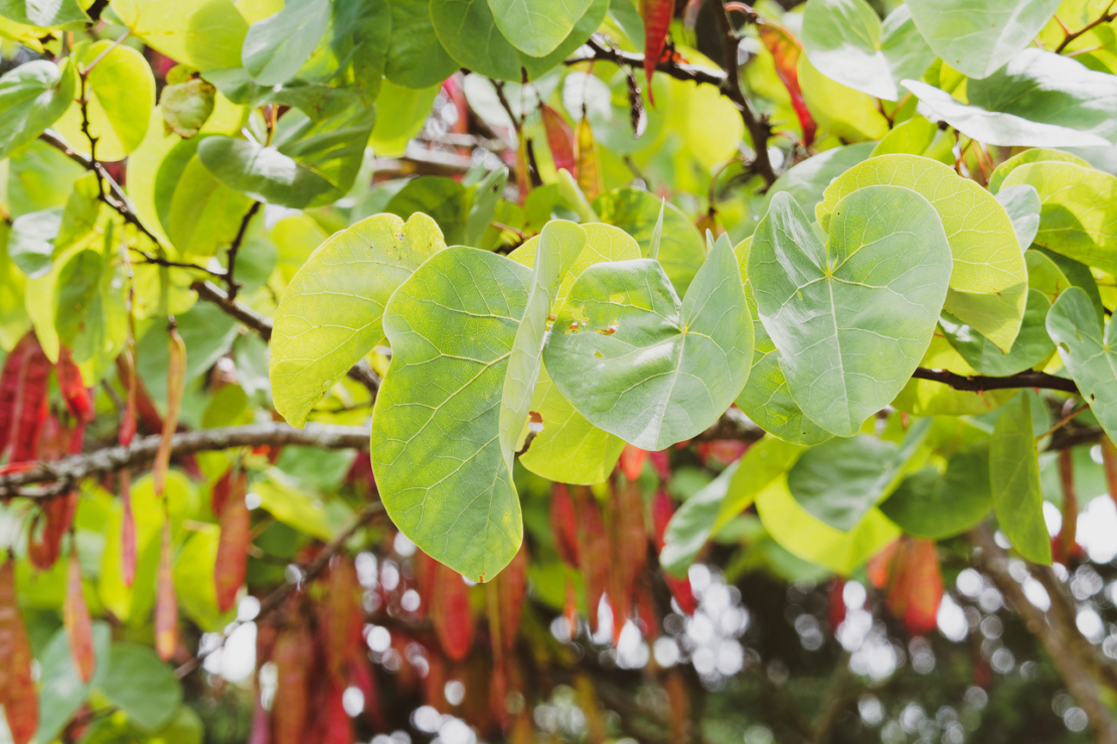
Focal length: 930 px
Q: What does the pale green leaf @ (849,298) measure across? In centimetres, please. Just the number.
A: 7.3
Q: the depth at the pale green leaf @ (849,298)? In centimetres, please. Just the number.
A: 28.5
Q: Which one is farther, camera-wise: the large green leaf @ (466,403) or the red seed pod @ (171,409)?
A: red seed pod
